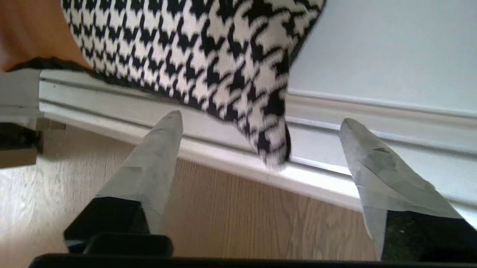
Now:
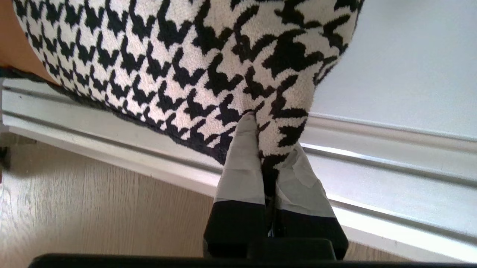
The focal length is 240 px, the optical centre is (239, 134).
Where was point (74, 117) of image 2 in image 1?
[99, 102]
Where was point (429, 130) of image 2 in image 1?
[394, 103]
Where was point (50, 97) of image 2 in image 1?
[80, 85]
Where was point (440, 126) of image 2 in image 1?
[403, 99]
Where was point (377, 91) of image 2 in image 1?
[351, 71]
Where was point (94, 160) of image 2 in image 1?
[115, 143]
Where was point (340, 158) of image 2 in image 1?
[321, 130]
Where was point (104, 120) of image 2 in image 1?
[124, 103]
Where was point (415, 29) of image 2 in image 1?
[380, 17]
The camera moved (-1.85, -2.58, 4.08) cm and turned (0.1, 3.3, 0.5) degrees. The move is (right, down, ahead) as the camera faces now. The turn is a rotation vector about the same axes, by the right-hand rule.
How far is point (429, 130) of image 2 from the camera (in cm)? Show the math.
Match in image 1: (394, 103)
Lens distortion: small
With the camera's turn undone = (394, 103) rotated by (-0.1, -3.3, -0.5) degrees = (375, 103)
Parallax in x = 375 − 429 = -54 px
Pixels from centre = 375 − 239 = 136 px
Depth = (focal length × move right − pixels from centre × move ahead) / parallax = (240 × (-1.85) − 136 × 4.08) / (-54) = (-444 − 554.88) / (-54) = -998.88 / (-54) = 18.5 cm
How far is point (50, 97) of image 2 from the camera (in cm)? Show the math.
Match in image 1: (80, 85)
Lens distortion: small
With the camera's turn undone = (80, 85) rotated by (-0.1, -3.3, -0.5) degrees = (59, 85)
Parallax in y = 85 − 97 = -12 px
Pixels from centre = 85 − 134 = -49 px
Depth = (focal length × move down − pixels from centre × move ahead) / parallax = (240 × (-2.58) − (-49) × 4.08) / (-12) = (-619.2 − (-199.92)) / (-12) = -419.28 / (-12) = 34.9 cm
